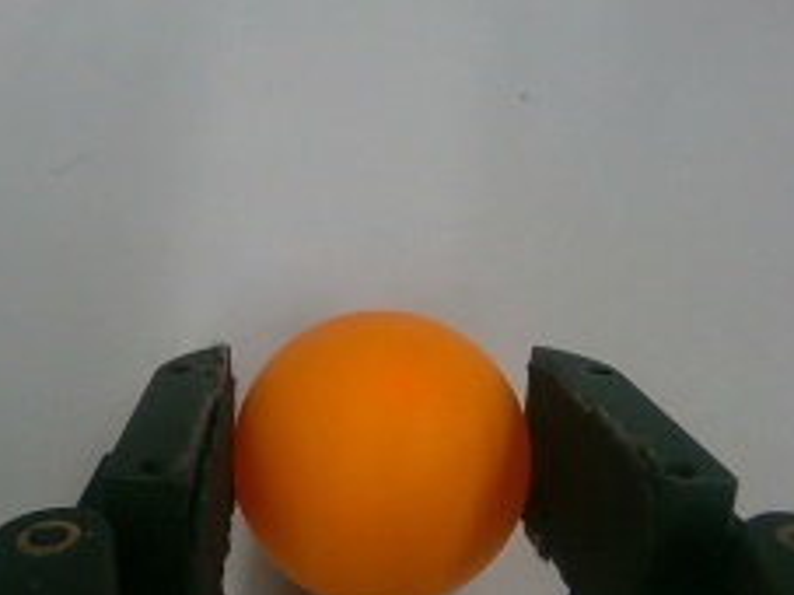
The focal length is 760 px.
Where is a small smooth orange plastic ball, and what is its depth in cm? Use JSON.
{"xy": [379, 463], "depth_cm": 7.6}
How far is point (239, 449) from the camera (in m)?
0.091
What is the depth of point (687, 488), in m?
0.065
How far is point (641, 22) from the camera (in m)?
0.151
